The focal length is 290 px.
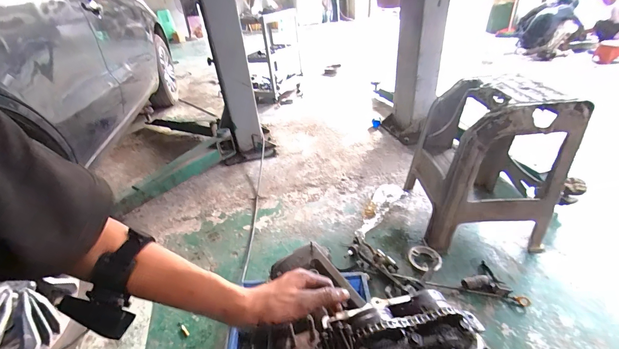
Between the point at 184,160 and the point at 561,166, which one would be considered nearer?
the point at 561,166

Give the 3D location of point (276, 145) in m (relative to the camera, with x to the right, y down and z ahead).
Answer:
(-0.240, -0.209, 2.057)

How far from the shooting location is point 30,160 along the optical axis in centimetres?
21.2

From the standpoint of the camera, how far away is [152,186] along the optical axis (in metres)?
1.718

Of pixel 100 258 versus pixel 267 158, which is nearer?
pixel 100 258

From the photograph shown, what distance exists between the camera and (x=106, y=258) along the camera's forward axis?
0.311 metres

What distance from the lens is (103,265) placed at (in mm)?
310

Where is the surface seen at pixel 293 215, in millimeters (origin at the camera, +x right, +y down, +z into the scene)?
(-81, 204, 1443)

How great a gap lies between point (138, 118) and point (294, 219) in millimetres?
1746

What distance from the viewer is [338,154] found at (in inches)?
75.41

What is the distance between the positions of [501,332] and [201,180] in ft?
5.133

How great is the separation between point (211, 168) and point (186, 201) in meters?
0.318

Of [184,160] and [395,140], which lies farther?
[395,140]

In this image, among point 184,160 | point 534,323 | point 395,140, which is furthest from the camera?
point 395,140

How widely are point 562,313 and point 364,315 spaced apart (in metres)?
1.001

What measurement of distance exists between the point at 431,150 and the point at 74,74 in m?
1.678

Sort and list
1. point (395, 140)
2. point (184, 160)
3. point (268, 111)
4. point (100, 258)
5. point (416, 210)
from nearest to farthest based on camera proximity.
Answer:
1. point (100, 258)
2. point (416, 210)
3. point (184, 160)
4. point (395, 140)
5. point (268, 111)

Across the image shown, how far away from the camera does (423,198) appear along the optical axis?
1.472 m

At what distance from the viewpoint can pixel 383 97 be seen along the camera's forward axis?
8.780 feet

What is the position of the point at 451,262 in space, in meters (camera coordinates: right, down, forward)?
(0.583, 0.359, 1.173)

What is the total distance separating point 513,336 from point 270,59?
2545 millimetres

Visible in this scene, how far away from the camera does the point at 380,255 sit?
1151mm

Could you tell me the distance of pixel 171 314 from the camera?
104.6 cm
